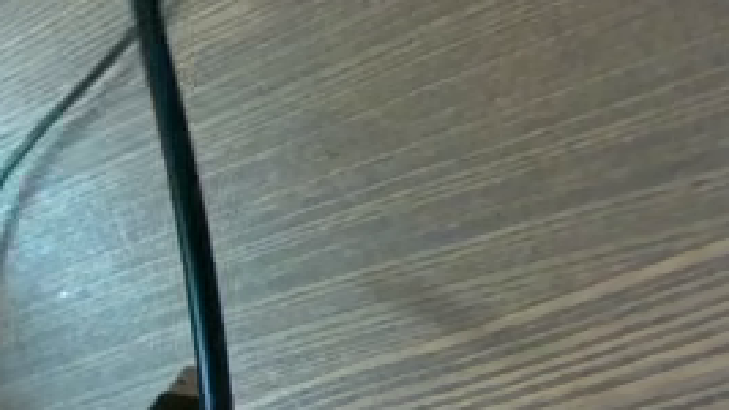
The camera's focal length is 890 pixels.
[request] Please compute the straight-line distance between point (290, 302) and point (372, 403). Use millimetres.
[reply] About 43mm, straight-line.
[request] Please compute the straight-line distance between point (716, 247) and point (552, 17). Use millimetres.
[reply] About 82mm, straight-line.
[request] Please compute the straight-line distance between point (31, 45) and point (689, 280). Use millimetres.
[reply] About 235mm, straight-line.
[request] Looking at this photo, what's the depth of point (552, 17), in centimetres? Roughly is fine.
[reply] Approximately 28cm.
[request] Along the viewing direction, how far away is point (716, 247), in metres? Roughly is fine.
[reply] The depth is 0.28m.
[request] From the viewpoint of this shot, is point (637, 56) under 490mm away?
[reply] yes
